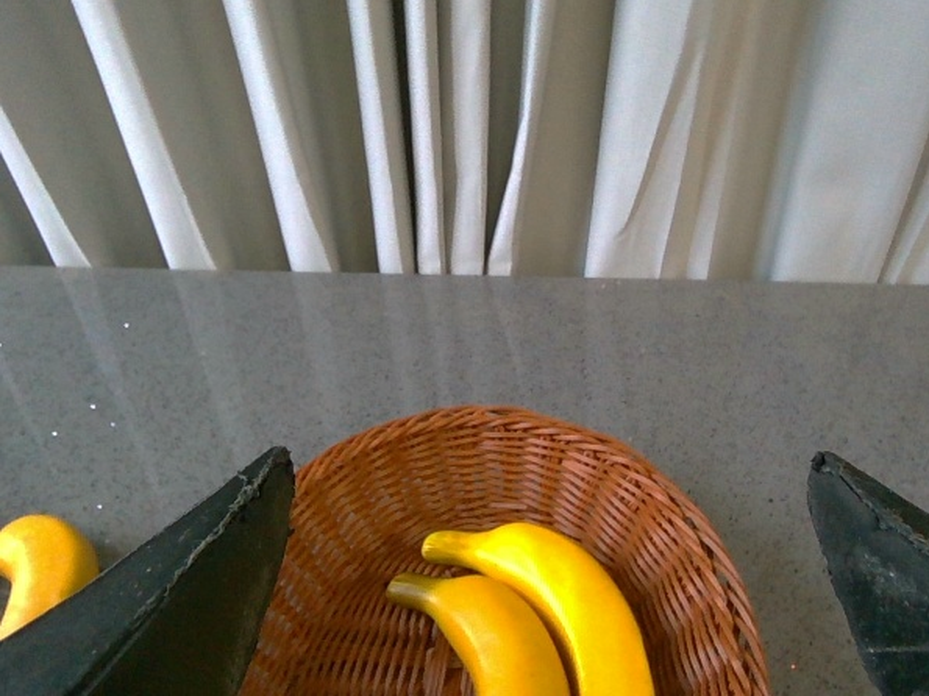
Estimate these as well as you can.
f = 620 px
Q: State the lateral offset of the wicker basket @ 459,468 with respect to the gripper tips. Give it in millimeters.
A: left: 32 millimeters
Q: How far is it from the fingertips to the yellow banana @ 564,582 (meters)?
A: about 0.204 meters
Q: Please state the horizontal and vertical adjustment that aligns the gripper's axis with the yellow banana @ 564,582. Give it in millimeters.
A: right: 21 millimeters / down: 171 millimeters
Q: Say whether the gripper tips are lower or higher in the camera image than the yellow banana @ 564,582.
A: higher
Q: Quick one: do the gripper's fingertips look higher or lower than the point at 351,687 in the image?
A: higher
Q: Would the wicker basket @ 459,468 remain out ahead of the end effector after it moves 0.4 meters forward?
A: nope
